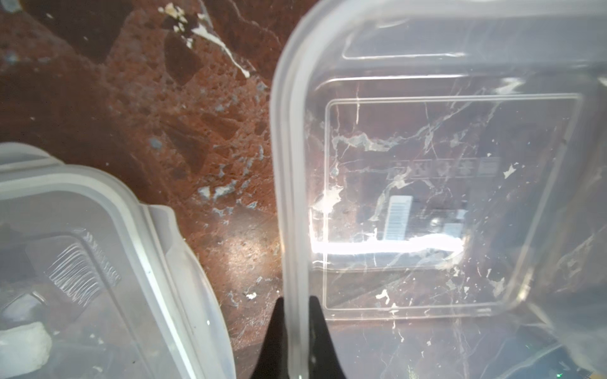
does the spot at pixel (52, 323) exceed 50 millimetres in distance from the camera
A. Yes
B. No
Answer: A
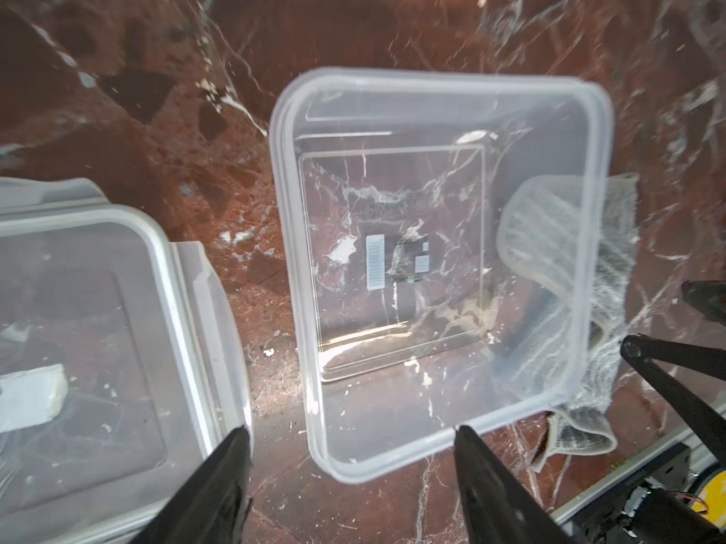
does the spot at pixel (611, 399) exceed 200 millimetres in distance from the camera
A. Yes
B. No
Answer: A
